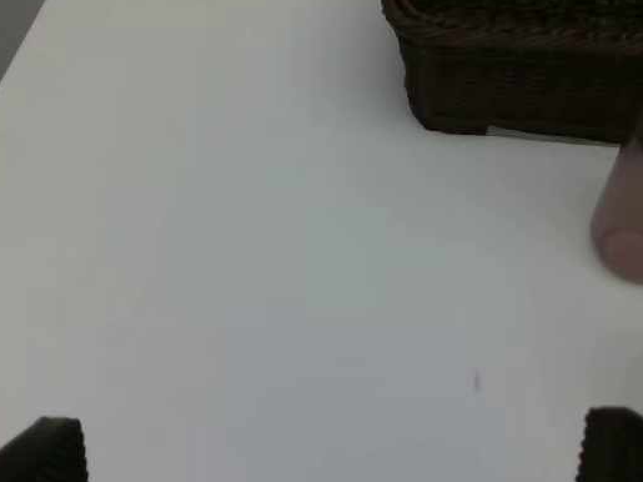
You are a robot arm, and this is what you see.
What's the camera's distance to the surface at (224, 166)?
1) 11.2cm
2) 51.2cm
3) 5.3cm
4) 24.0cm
2) 51.2cm
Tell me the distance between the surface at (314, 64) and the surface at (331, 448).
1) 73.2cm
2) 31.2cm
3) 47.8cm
2) 31.2cm
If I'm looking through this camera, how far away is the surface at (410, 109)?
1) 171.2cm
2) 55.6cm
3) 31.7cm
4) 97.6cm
2) 55.6cm
